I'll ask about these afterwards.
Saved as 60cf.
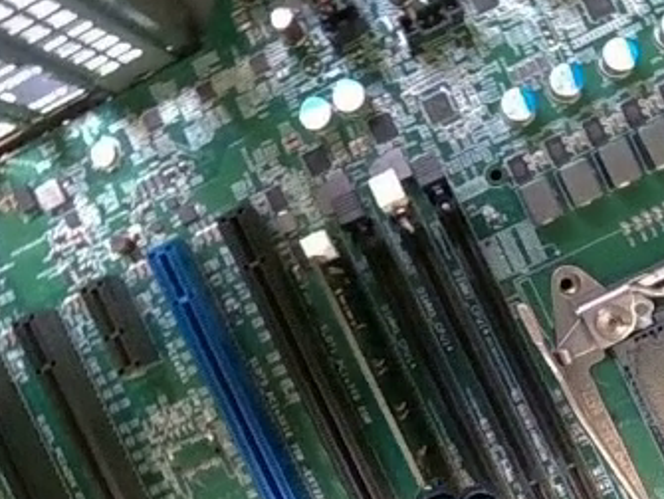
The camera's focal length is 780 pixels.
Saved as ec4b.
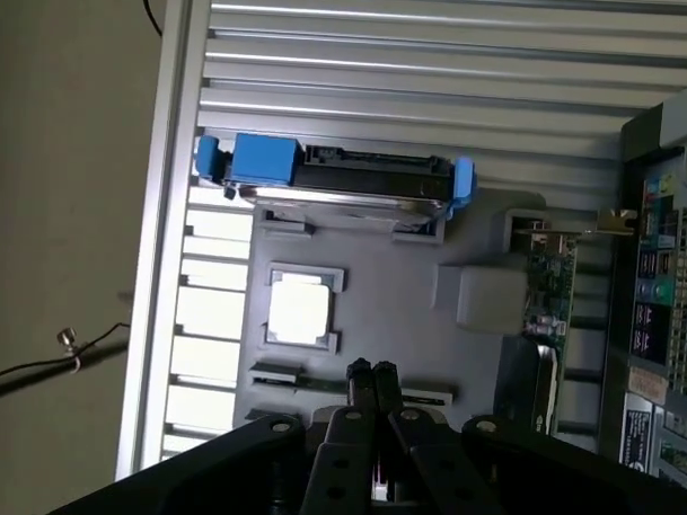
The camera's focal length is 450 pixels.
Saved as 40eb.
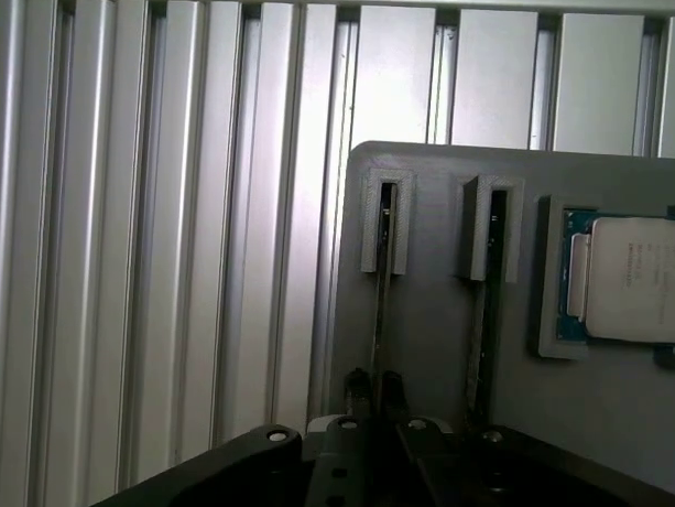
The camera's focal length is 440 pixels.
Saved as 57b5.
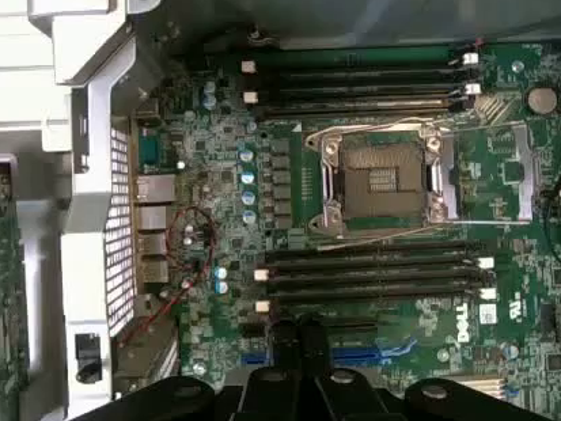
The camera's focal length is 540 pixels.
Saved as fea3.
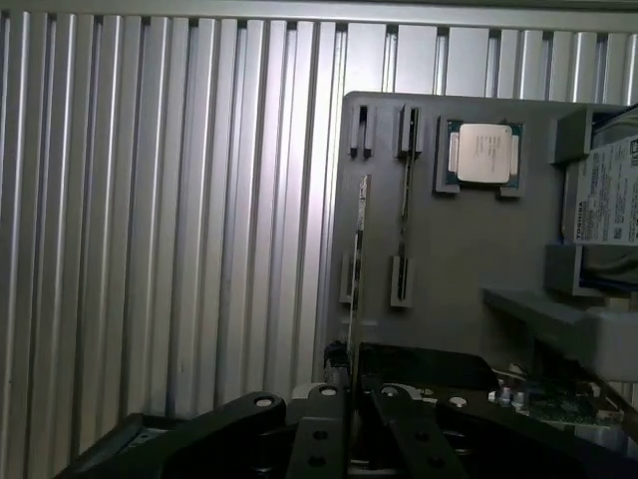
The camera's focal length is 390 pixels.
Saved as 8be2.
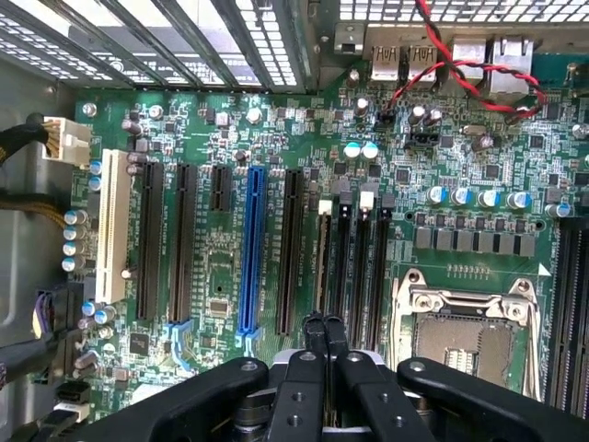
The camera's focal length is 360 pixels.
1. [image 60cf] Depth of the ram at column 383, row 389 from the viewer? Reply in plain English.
That's 19.5 centimetres.
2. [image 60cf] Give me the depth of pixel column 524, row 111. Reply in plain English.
Pixel column 524, row 111 sits about 18.5 centimetres away.
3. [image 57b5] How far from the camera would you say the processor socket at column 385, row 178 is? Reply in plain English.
I'd estimate 36.6 centimetres.
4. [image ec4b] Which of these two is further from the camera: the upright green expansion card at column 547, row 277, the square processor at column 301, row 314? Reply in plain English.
My answer is the square processor.
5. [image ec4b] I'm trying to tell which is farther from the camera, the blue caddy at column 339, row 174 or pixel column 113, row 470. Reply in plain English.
Pixel column 113, row 470 is more distant.
